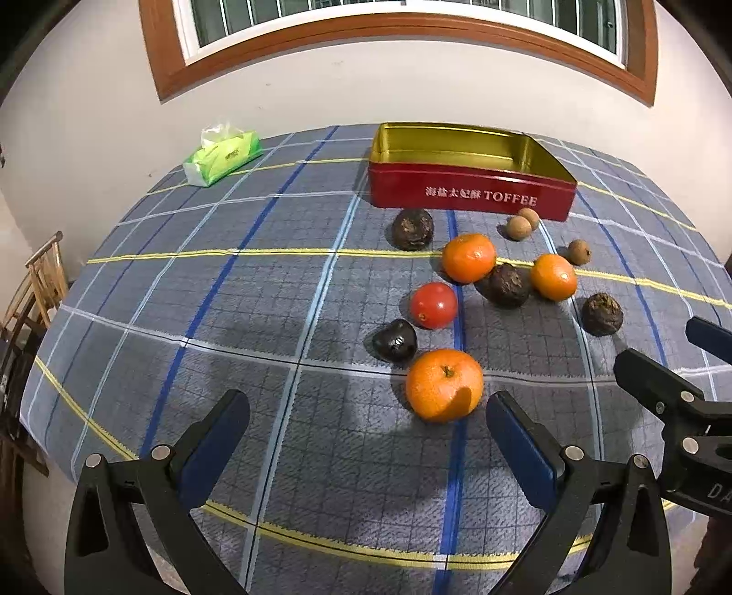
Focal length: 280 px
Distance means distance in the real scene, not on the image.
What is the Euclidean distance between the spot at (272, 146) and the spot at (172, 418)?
Close to 54.0 cm.

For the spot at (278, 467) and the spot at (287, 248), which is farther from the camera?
The spot at (287, 248), it's more distant.

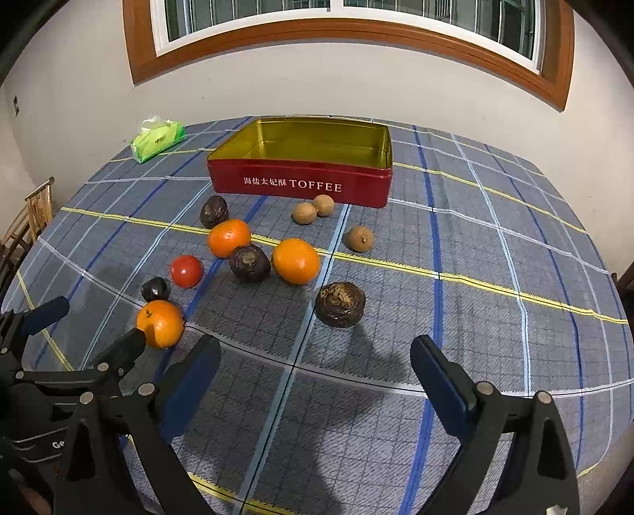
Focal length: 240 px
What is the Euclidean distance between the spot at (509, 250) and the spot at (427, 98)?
Close to 55.7 cm.

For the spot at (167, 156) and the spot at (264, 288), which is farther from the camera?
The spot at (167, 156), it's more distant.

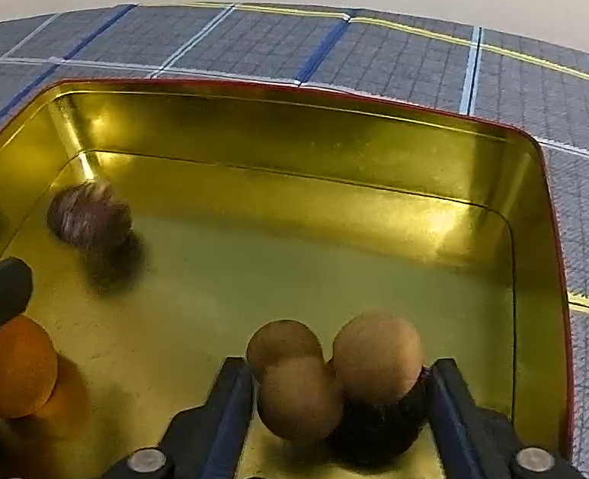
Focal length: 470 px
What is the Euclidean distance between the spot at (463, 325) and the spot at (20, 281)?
Close to 16.0 cm.

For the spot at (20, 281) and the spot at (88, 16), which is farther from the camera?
The spot at (88, 16), it's more distant.

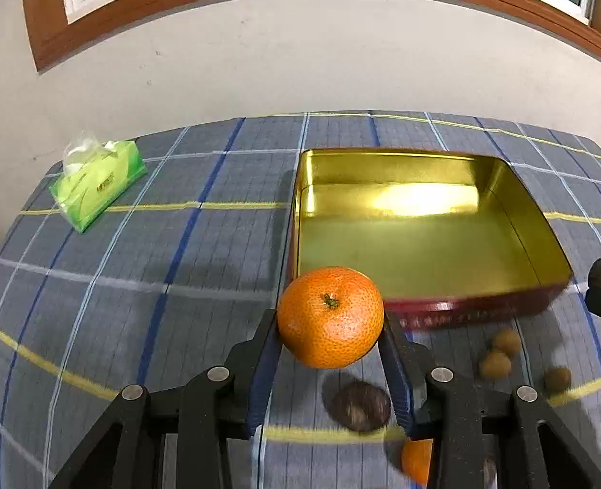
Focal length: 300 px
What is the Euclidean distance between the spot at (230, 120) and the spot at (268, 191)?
Close to 21.3 cm.

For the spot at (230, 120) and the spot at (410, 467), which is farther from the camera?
The spot at (230, 120), it's more distant.

